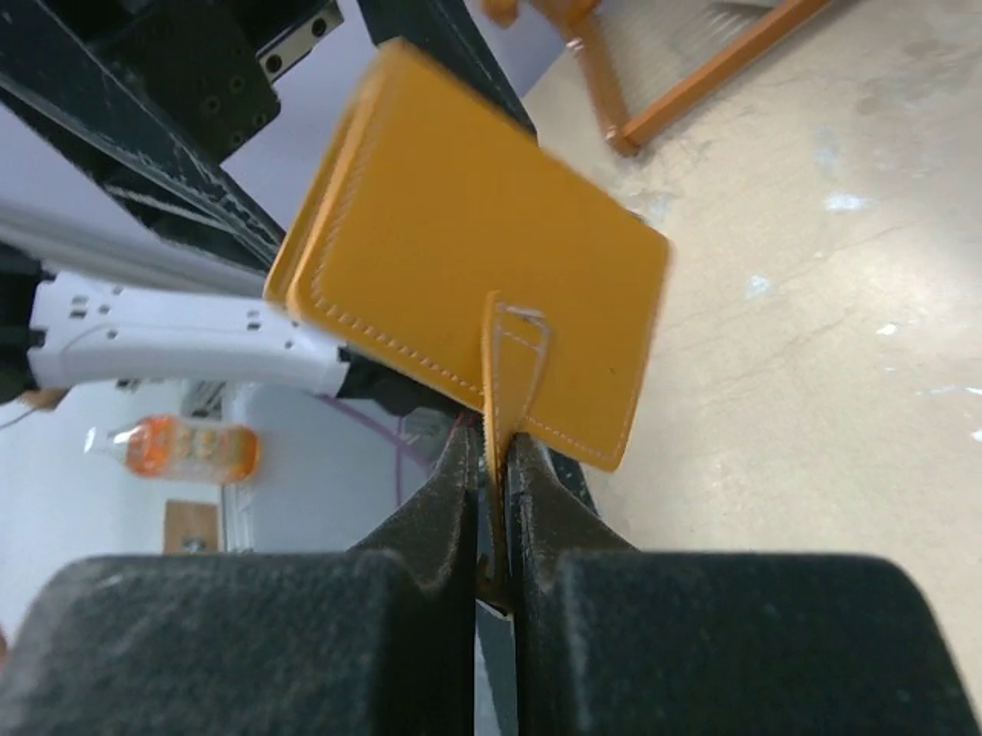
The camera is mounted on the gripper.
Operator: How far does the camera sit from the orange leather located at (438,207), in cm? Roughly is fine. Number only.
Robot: 14
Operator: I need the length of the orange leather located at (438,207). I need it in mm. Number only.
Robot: 93
